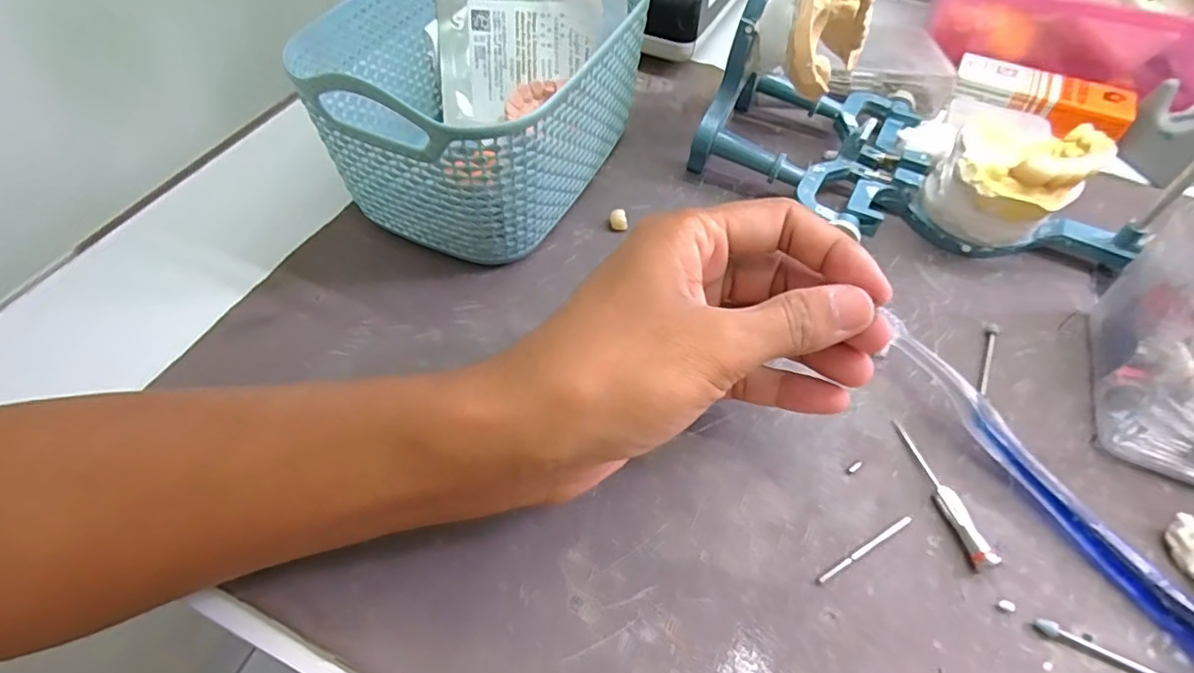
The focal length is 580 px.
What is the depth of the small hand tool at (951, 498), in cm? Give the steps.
Edge pixels: (891, 421), (989, 566)
True size parallel to the image plane ≈ 6.6 cm
Size in the image = √((989 − 891)² + (566 − 421)²) = 175 px
Depth = focal length × true size ÷ size in the image = 580 × 6.6 ÷ 175 = 21.9 cm
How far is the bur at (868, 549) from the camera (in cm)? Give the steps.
Edge pixels: (815, 583), (911, 517)
True size parallel to the image plane ≈ 4.1 cm
Size in the image = √((911 − 815)² + (583 − 517)²) = 116 px
Depth = focal length × true size ÷ size in the image = 580 × 4.1 ÷ 116 = 20.5 cm
